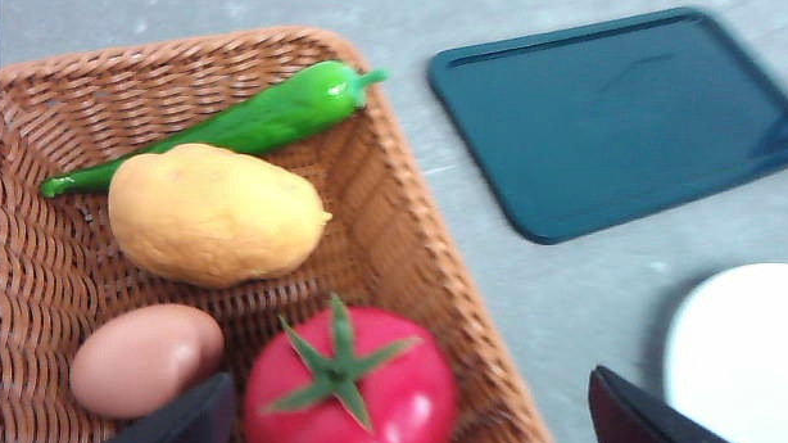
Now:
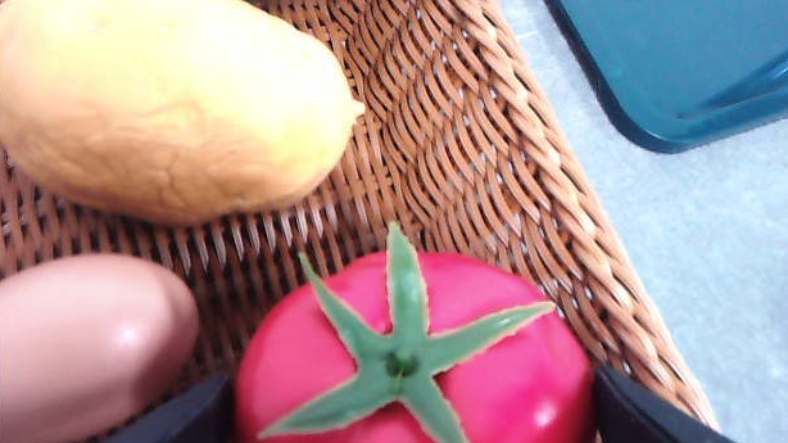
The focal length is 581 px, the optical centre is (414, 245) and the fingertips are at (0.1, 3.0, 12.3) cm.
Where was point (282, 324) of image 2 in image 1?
[271, 353]
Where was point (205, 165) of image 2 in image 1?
[234, 249]
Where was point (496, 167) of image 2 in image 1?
[411, 252]
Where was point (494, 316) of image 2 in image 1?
[390, 347]
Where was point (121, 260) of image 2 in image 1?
[181, 308]
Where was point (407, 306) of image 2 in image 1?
[342, 342]
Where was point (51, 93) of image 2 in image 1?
[150, 211]
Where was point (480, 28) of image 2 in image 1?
[399, 172]
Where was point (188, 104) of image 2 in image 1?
[225, 216]
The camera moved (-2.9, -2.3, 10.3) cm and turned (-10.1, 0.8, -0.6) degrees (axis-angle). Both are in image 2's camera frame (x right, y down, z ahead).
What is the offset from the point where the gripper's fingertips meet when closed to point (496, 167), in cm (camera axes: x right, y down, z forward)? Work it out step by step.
In image 1: (411, 252)
Lens distortion: small
Without the rotation = (411, 252) rotated by (10.1, -0.8, 0.6) degrees = (403, 149)
Disparity in x = 403 − 496 = -93 px
Pixels from centre = 403 − 414 = -11 px
Depth = (focal length × move right − pixels from centre × move ahead) / disparity = (581 × (-2.9) − (-11) × 10.3) / (-93) = (-1684.9 − (-113.3)) / (-93) = -1571.6 / (-93) = 16.9 cm
Right of the camera = (x − centre x) × depth / focal length = (496 − 414) × 16.9 / 581 = 2.4 cm
Down from the camera = (y − centre y) × depth / focal length = (167 − 245) × 16.9 / 581 = -2.3 cm
Offset = (right, down, depth) − fingertips = (2.4, -2.3, 16.9) − (0.1, 3.0, 12.3) = (2.3, -5.3, 4.6) cm
If I closed now, would that point be between the fingertips? no
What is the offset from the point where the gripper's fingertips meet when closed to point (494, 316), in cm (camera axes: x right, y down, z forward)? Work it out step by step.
In image 1: (390, 347)
Lens distortion: small
Without the rotation = (390, 347) rotated by (10.1, -0.8, 0.6) degrees = (382, 243)
Disparity in x = 382 − 494 = -112 px
Pixels from centre = 382 − 414 = -32 px
Depth = (focal length × move right − pixels from centre × move ahead) / disparity = (581 × (-2.9) − (-32) × 10.3) / (-112) = (-1684.9 − (-329.6)) / (-112) = -1355.3 / (-112) = 12.1 cm
Right of the camera = (x − centre x) × depth / focal length = (494 − 414) × 12.1 / 581 = 1.7 cm
Down from the camera = (y − centre y) × depth / focal length = (316 − 245) × 12.1 / 581 = 1.5 cm
Offset = (right, down, depth) − fingertips = (1.7, 1.5, 12.1) − (0.1, 3.0, 12.3) = (1.6, -1.5, -0.2) cm
If I closed now, would that point be between the fingertips? maybe
